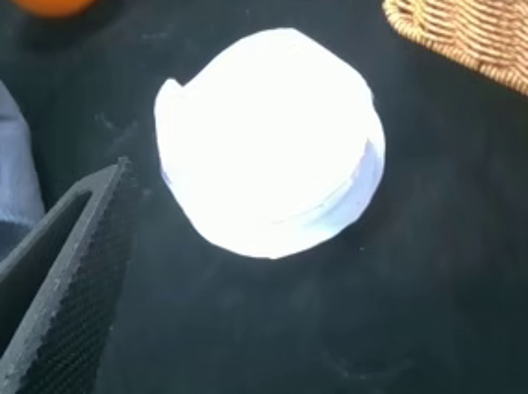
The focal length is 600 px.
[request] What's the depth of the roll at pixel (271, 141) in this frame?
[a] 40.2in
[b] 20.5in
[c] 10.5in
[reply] [c]
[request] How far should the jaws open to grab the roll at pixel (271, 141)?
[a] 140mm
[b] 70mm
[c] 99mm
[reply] [c]
